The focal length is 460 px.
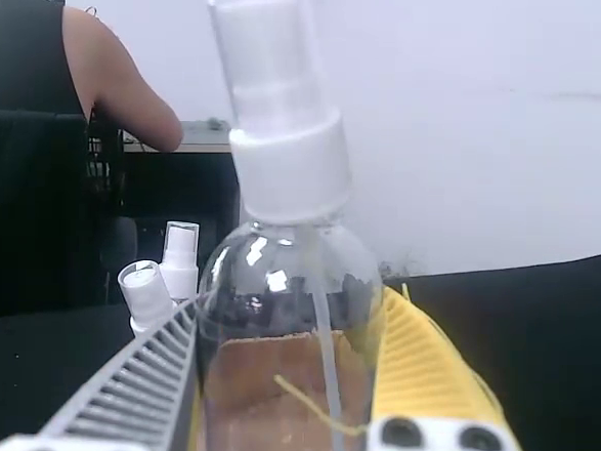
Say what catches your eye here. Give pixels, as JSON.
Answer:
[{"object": "clear bottle", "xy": [275, 404]}]

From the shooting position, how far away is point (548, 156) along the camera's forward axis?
0.794m

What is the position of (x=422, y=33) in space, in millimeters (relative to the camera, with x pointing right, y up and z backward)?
(279, 440, -1073)

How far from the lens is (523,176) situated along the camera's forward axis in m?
0.843

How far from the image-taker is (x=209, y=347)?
0.102 m

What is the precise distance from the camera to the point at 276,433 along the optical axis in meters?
0.100

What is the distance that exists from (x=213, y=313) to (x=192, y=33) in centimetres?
174.7

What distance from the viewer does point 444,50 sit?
1.008 metres

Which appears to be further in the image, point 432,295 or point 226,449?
point 432,295

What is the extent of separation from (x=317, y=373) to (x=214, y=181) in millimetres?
1605

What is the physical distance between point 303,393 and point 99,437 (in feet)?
0.130

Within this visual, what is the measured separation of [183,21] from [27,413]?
159.7 centimetres

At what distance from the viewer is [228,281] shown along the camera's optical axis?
101mm

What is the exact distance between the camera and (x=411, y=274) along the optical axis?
1192 mm

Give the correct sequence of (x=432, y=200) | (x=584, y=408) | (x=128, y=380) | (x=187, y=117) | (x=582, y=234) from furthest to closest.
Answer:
(x=187, y=117)
(x=432, y=200)
(x=582, y=234)
(x=584, y=408)
(x=128, y=380)

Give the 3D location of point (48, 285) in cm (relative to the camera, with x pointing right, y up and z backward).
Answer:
(-30.9, -7.4, -56.6)

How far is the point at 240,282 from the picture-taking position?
99 mm

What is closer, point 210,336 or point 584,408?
point 210,336
